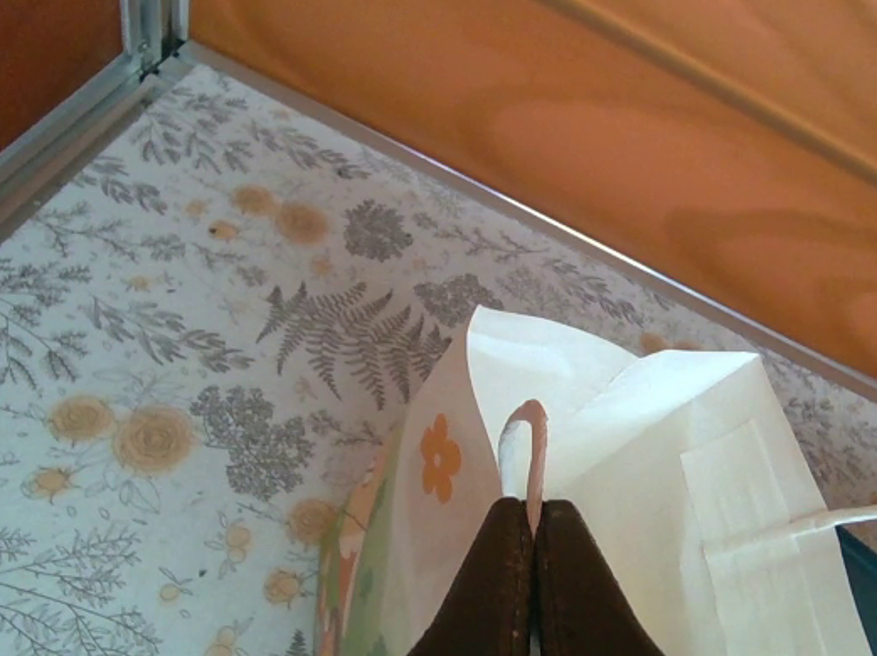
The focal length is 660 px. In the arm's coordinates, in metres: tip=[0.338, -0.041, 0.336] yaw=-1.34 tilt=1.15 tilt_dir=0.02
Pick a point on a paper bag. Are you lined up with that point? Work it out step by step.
Paper bag: at (687, 476)
Where the gripper would land if lowered vertically: below the picture
Offset right in the picture ≈ 0.110 m
Offset up in the picture ≈ 0.061 m
Picture right, in the arm's axes = (cos(yaw), sin(yaw)) = (cos(-1.34), sin(-1.34)) = (0.229, -0.973)
Picture up, in the arm's axes = (-sin(yaw), cos(yaw)) = (0.973, 0.229)
Move = offset right × picture right + offset up × picture up = 0.110 × (0.229, -0.973) + 0.061 × (0.973, 0.229) = (0.085, -0.093) m
Target = tip + move = (0.338, -0.041) + (0.085, -0.093) = (0.423, -0.134) m
Distance to move = √(0.085² + (-0.093)²) = 0.126 m
Lined up (within 0.02 m)? 0.126 ≥ 0.02, so no
